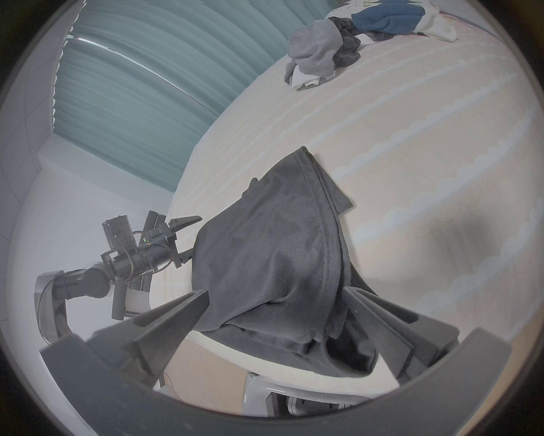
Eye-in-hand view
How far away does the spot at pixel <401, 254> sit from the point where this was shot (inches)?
Approx. 3.7 inches
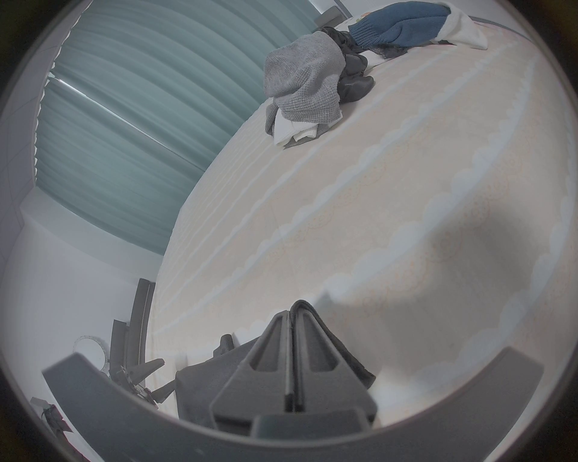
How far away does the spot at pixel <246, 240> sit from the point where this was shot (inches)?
Approx. 8.0 inches
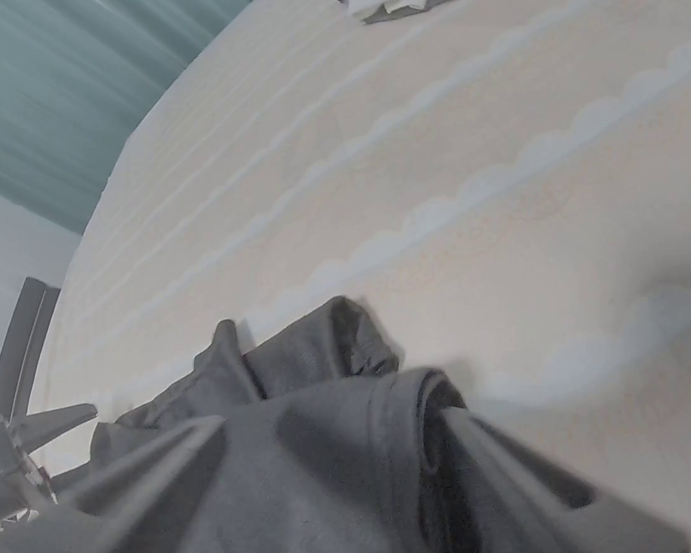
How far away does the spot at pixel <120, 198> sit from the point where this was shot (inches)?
Approx. 25.1 inches
